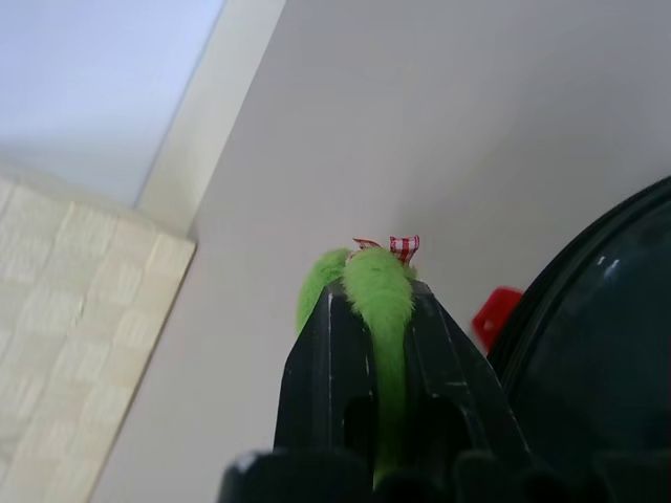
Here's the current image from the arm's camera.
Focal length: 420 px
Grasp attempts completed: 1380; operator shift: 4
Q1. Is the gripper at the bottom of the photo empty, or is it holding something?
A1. The gripper is holding an object between its fingers.

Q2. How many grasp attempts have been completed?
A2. A total of 1380 grasp attempts have been completed.

Q3. between point x=146, y=357 and point x=49, y=250 which is further from camera
Format: JSON
A3. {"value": "point x=146, y=357"}

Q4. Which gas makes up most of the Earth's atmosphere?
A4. Nitrogen makes up most of the Earth's atmosphere.

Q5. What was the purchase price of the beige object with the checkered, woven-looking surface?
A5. The price of the beige object cannot be determined from the photo.

Q6. Tell me whether the point at x=374, y=279 is closer to the camera than point x=90, y=287. Format: JSON
A6. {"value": true}

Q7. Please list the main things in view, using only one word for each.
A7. Gripper, plush, ribbon, surface

Q8. How far is point x=90, y=287 to the point at x=374, y=279 in cm? Format: JSON
A8. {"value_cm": 29.0}

